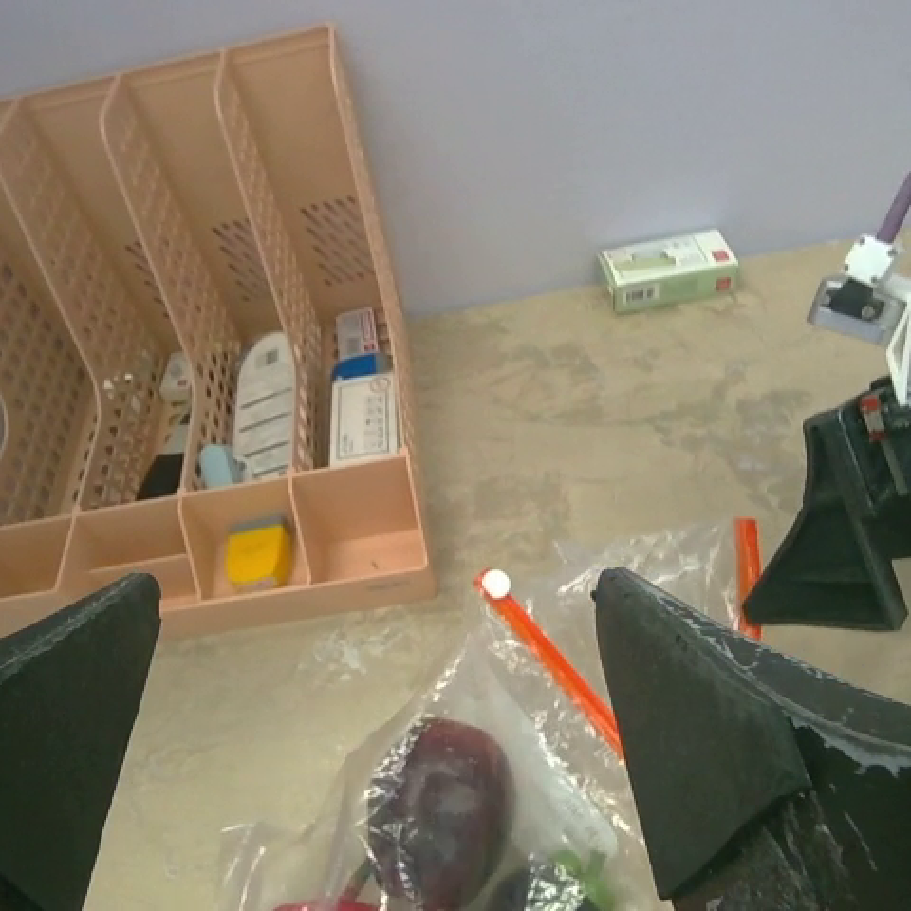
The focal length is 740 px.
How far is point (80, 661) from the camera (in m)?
0.112
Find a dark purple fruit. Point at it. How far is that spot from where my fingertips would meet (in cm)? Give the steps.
Where the fingertips would meet: pixel (374, 586), depth: about 14.8 cm
Dark purple fruit: pixel (441, 796), depth: about 36.6 cm
Ahead = object depth - fingertip depth = 36.6 - 14.8 = 21.8 cm
Right of the fingertips: about 2.1 cm
Down from the fingertips: about 14.1 cm
Straight-line distance = sqrt(ahead^2 + right^2 + down^2) = sqrt(21.8^2 + 2.1^2 + 14.1^2) = 26.0 cm
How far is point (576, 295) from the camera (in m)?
0.708
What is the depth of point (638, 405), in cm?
60.8
